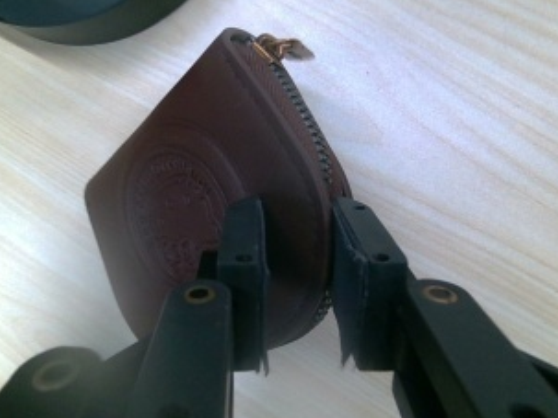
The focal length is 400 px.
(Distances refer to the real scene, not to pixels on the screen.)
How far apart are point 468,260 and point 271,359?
0.096 metres

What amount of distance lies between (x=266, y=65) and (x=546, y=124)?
0.117m

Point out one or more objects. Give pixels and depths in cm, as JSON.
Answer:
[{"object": "brown leather pouch", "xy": [220, 179], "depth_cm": 11.9}]

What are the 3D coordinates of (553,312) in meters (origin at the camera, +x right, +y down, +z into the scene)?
(0.112, 0.042, 0.169)

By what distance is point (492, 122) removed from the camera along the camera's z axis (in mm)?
161

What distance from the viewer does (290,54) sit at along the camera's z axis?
0.542 ft

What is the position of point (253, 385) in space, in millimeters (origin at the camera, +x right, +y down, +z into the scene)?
(-12, 83, 187)

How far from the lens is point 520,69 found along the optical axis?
0.518 ft

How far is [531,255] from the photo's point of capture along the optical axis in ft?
0.548

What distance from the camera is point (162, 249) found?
0.141m

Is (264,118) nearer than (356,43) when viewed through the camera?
Yes

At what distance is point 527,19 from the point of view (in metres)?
0.155

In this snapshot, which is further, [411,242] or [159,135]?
[411,242]

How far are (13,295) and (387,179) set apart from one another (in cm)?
18.9

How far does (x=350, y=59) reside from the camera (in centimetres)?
16.4

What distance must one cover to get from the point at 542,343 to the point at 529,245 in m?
0.042

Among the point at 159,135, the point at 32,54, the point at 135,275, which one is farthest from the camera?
the point at 32,54

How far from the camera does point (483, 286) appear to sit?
0.560 feet
